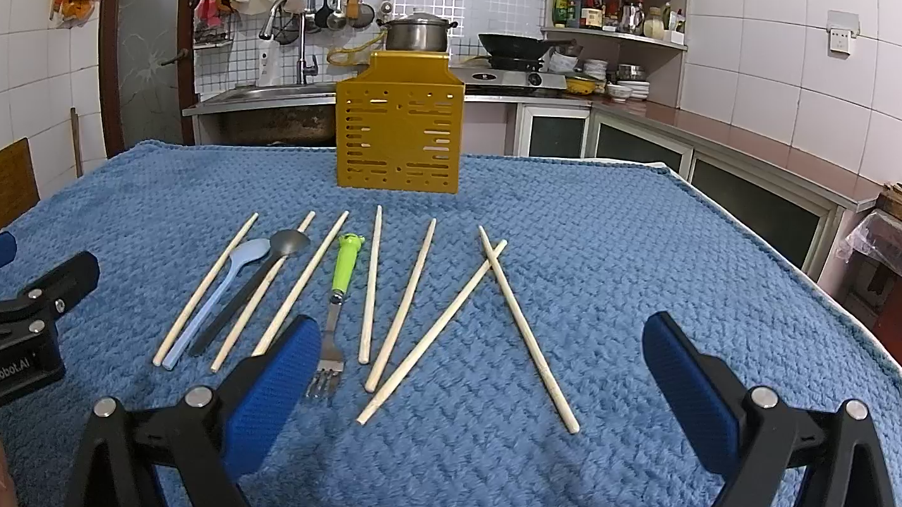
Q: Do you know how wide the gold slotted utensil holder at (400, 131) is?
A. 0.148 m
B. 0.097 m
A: A
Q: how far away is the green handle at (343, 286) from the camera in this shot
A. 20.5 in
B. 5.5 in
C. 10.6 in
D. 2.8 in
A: C
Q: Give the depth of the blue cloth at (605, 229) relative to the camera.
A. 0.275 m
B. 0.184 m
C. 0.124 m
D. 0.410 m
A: D
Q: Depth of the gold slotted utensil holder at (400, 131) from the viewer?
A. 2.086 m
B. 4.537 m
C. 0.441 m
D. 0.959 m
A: C
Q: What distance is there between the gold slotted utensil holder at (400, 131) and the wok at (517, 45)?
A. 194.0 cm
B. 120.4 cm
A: B
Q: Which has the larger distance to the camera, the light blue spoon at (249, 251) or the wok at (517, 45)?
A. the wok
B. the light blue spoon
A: A
